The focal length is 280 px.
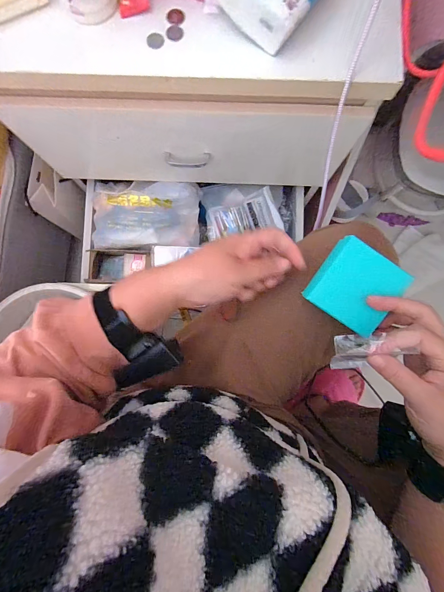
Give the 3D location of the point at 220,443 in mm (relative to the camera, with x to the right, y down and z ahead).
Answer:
(-1, 103, 197)

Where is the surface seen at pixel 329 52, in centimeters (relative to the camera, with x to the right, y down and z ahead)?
(11.3, -25.7, 30.0)

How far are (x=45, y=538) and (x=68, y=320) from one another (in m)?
0.20

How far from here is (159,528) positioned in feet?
0.47

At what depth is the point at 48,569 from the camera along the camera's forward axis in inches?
3.90

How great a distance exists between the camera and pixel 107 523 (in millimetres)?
118

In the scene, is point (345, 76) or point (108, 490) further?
point (345, 76)

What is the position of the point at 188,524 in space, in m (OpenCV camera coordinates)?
(-0.018, 0.123, 0.152)

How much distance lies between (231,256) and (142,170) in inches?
20.02

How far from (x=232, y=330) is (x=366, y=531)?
0.21 metres

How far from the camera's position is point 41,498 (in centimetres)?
11.1

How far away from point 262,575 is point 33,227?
25.42 inches

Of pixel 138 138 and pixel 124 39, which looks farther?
pixel 138 138

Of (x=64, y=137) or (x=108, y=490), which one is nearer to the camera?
(x=108, y=490)

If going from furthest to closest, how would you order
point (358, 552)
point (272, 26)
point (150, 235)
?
point (150, 235), point (272, 26), point (358, 552)

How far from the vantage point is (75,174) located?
0.62 meters

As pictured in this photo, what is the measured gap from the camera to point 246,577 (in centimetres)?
15.2

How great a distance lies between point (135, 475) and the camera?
5.97 inches

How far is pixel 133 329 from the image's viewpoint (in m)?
0.28

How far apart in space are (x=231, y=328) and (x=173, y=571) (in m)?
0.23

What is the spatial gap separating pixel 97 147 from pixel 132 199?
19.7 centimetres

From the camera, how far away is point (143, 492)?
149 mm

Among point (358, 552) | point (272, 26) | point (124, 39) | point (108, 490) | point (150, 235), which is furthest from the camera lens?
point (150, 235)
